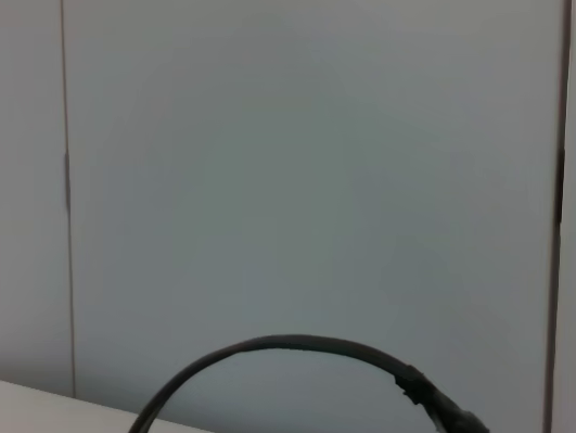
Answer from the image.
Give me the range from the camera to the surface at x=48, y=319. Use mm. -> roughly 586 millimetres
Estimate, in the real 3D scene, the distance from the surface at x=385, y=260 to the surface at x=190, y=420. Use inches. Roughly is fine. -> roughly 8 inches
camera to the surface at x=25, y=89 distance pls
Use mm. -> roughly 570 millimetres
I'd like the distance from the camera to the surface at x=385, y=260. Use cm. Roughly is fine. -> roughly 43 centimetres
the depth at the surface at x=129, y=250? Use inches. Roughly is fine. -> roughly 21 inches
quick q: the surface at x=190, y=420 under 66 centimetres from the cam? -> yes
